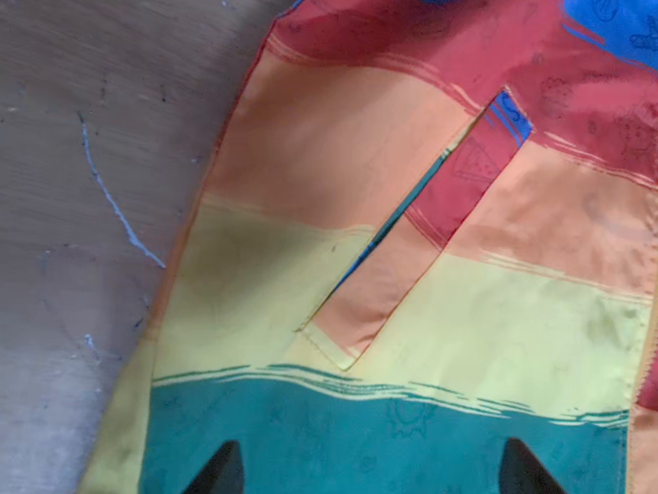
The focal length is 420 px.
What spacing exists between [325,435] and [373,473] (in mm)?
27

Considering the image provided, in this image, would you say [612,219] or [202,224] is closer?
[202,224]

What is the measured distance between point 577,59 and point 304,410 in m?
0.19

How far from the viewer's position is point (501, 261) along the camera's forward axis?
18.5cm

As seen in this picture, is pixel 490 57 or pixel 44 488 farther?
pixel 490 57

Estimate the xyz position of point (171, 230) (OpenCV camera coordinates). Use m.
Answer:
(-0.056, -0.006, 0.154)

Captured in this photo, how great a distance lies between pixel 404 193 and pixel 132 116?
105 mm

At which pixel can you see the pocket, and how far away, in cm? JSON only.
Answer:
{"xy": [417, 234], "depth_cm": 17.5}

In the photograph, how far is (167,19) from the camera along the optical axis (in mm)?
147

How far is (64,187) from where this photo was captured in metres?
0.14

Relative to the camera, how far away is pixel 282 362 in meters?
0.17

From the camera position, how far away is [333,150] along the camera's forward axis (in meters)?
0.16

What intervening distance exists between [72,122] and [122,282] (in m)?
0.05

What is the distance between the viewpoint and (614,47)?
191mm

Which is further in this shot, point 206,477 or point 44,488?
point 44,488

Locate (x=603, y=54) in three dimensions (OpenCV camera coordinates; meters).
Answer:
(0.133, -0.087, 0.190)

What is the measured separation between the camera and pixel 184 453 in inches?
6.16

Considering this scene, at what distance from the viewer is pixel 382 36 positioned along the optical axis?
0.16 m
